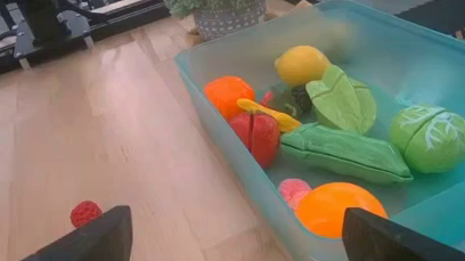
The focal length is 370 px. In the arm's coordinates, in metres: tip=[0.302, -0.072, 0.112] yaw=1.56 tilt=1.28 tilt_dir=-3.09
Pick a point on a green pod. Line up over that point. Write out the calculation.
Green pod: pixel (353, 155)
Where the gripper would land: below the image
Offset right in the image: about 0.077 m
Offset up in the image: about 0.139 m
Image right, in the arm's axes = (cos(yaw), sin(yaw)) = (cos(1.56), sin(1.56)) = (0.011, 1.000)
Image up, in the arm's axes = (-sin(yaw), cos(yaw)) = (-1.000, 0.011)
Move = offset right * image right + offset up * image up = 0.077 * (0.011, 1.000) + 0.139 * (-1.000, 0.011) = (-0.138, 0.079) m
Target = tip + move = (0.302, -0.072) + (-0.138, 0.079) = (0.164, 0.007) m
Length of the move = sqrt((-0.138)^2 + 0.079^2) = 0.159 m
Lined up before the move (within 0.02 m)? 0.159 >= 0.02, so no
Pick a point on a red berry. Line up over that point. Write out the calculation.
Red berry: pixel (83, 208)
Where the gripper would land: below the image
Offset right in the image: about -0.131 m
Offset up in the image: about 0.134 m
Image right, in the arm's axes = (cos(yaw), sin(yaw)) = (cos(1.56), sin(1.56)) = (0.011, 1.000)
Image up, in the arm's axes = (-sin(yaw), cos(yaw)) = (-1.000, 0.011)
Move = offset right * image right + offset up * image up = -0.131 * (0.011, 1.000) + 0.134 * (-1.000, 0.011) = (-0.135, -0.130) m
Target = tip + move = (0.302, -0.072) + (-0.135, -0.130) = (0.167, -0.202) m
Length of the move = sqrt((-0.135)^2 + (-0.130)^2) = 0.187 m
Lined up before the move (within 0.02 m)? 0.187 >= 0.02, so no
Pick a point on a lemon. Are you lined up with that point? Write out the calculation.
Lemon: pixel (301, 65)
Where the gripper would land: below the image
Offset right in the image: about 0.066 m
Offset up in the image: about 0.266 m
Image right, in the arm's axes = (cos(yaw), sin(yaw)) = (cos(1.56), sin(1.56)) = (0.011, 1.000)
Image up, in the arm's axes = (-sin(yaw), cos(yaw)) = (-1.000, 0.011)
Move = offset right * image right + offset up * image up = 0.066 * (0.011, 1.000) + 0.266 * (-1.000, 0.011) = (-0.265, 0.069) m
Target = tip + move = (0.302, -0.072) + (-0.265, 0.069) = (0.037, -0.003) m
Length of the move = sqrt((-0.265)^2 + 0.069^2) = 0.274 m
Lined up (within 0.02 m)? 0.274 >= 0.02, so no
